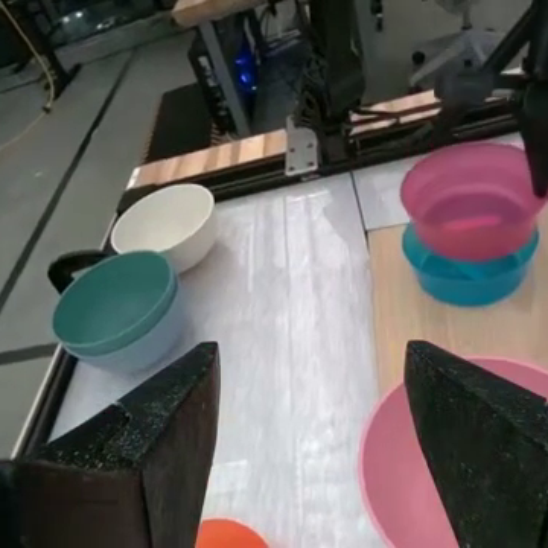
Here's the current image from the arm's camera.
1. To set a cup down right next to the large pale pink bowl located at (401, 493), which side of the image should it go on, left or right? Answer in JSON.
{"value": "right"}
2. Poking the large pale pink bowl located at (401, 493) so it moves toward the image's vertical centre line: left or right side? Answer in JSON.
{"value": "right"}
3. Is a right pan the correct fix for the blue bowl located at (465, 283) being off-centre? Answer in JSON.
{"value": "yes"}
